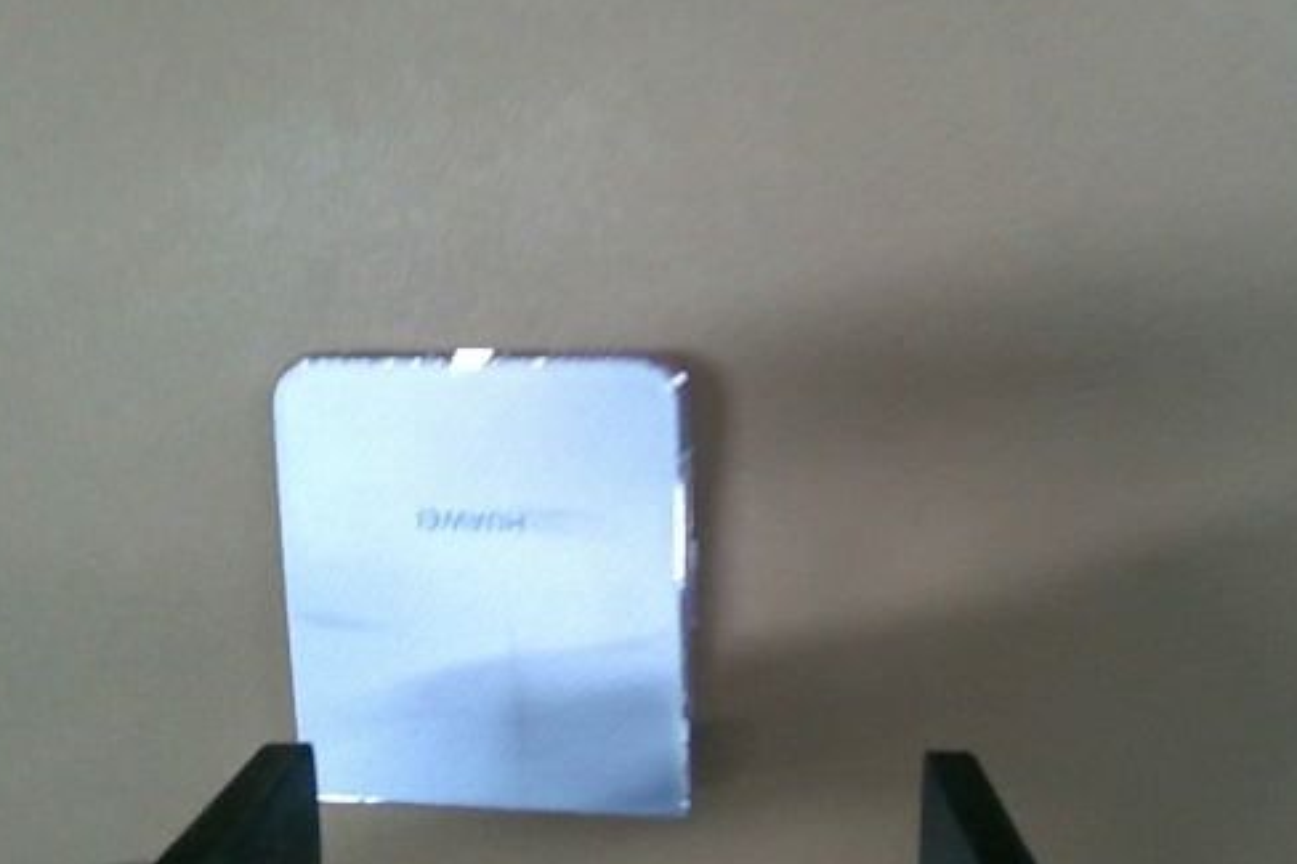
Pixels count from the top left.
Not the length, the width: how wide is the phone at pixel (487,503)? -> Edge to edge, the phone at pixel (487,503) spans 7.4 centimeters.
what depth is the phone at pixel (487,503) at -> Looking through the camera, the phone at pixel (487,503) is about 18.4 centimeters away.
